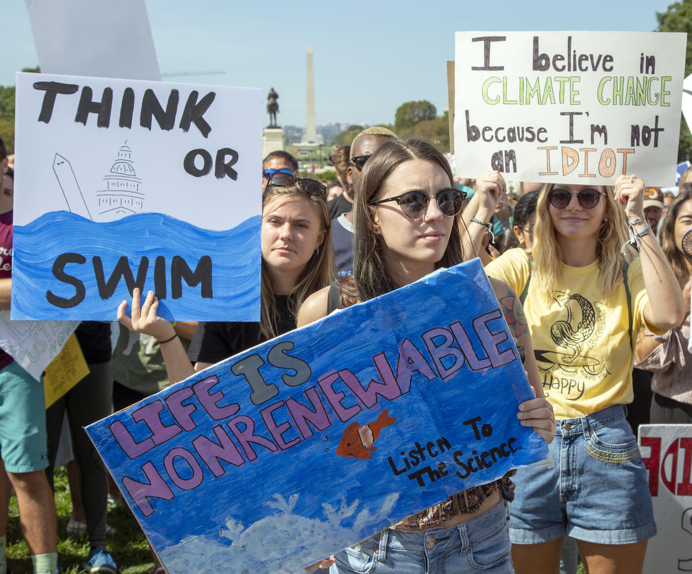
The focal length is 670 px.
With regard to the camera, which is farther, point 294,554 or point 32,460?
point 32,460

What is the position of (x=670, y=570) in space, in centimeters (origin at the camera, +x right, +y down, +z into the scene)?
(137, 119, 280)

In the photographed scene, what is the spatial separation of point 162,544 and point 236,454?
0.27 metres

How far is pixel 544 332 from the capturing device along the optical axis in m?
2.41

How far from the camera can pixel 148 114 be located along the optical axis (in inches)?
80.1

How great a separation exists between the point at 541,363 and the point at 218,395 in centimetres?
129

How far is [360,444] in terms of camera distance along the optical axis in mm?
1610

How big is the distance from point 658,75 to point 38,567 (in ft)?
11.3

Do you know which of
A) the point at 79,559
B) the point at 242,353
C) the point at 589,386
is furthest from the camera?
the point at 79,559

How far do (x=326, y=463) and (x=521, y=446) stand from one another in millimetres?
479

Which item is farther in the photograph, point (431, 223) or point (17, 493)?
point (17, 493)

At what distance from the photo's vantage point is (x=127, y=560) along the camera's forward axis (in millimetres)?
3777

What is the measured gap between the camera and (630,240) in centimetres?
244

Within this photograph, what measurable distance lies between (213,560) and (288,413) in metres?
0.40

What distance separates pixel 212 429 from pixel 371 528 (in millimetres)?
457

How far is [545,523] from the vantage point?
234 centimetres

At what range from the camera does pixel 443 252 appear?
1814mm

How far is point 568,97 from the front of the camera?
106 inches

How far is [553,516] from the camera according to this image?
233 centimetres

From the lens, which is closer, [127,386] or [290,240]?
[290,240]

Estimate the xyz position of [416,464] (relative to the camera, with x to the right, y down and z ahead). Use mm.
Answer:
(172, 432, 1623)

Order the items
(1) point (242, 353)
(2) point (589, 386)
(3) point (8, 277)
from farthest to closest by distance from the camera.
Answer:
1. (3) point (8, 277)
2. (2) point (589, 386)
3. (1) point (242, 353)

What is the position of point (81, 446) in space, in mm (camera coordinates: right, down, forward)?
(-1445, 873, 3631)
